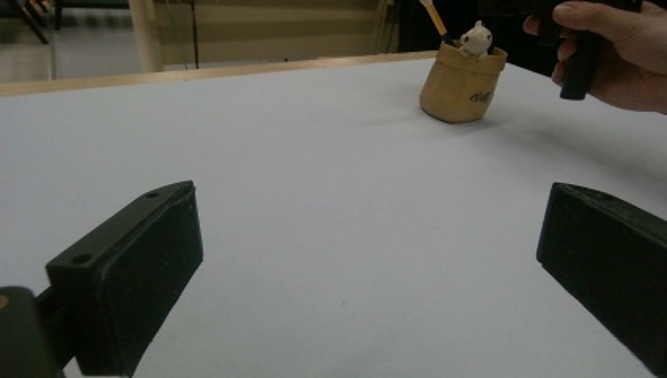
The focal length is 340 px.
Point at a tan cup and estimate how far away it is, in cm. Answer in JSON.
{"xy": [461, 81], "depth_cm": 36.8}
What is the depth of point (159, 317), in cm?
7.2
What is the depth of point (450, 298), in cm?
19.2
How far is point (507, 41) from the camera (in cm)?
109.5
